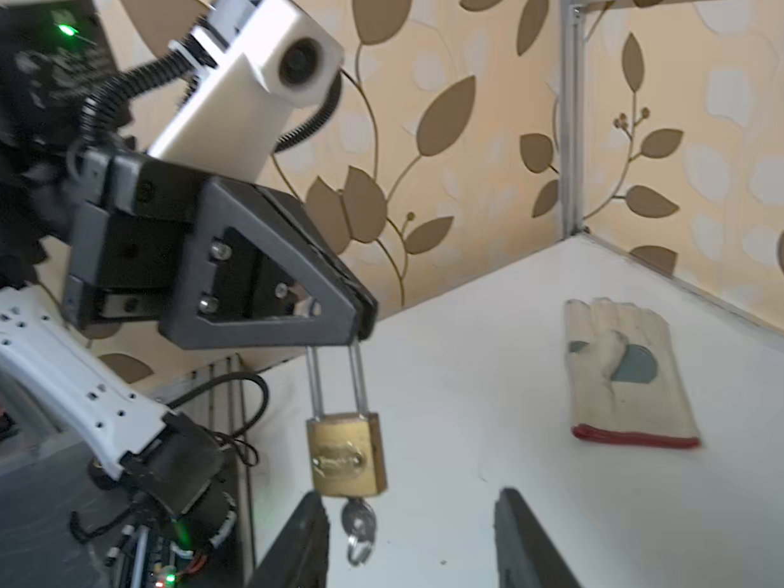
Distance from the claw tips to the long-shackle brass padlock is estimated at 6 centimeters.
